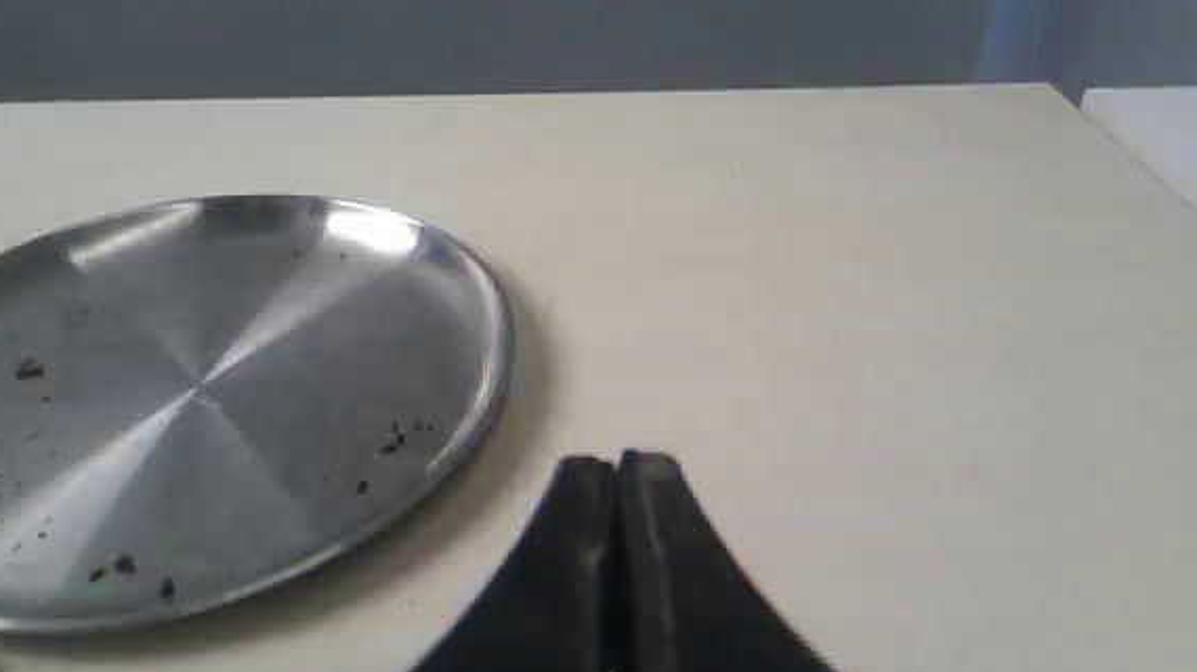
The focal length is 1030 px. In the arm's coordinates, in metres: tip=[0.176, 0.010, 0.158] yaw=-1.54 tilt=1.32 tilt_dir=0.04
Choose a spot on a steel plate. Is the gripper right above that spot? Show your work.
Steel plate: pixel (460, 402)
Going straight down, the gripper lands: below the picture
Error right in the picture ≈ -0.059 m
Error up in the picture ≈ 0.213 m
Picture right, in the arm's axes = (cos(yaw), sin(yaw)) = (cos(-1.54), sin(-1.54)) = (0.031, -1.000)
Picture up, in the arm's axes = (-sin(yaw), cos(yaw)) = (1.000, 0.031)
Move = error right × picture right + error up × picture up = -0.059 × (0.031, -1.000) + 0.213 × (1.000, 0.031) = (0.211, 0.066) m
Goal = tip + move = (0.176, 0.010) + (0.211, 0.066) = (0.387, 0.076) m
Length of the move = √(0.211² + 0.066²) = 0.221 m
Lined up (within 0.02 m)? 0.221 ≥ 0.02, so no
